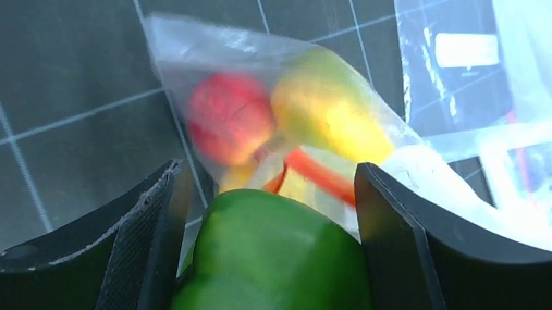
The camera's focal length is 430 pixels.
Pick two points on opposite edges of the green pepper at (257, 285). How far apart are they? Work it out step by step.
True span ≈ 5.2 cm
Edge pixels: (180, 285), (368, 285)
Span in pixels = 368 − 180 = 188 px
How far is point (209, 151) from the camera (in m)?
0.315
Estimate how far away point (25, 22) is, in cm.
27.9
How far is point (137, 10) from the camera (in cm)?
31.8
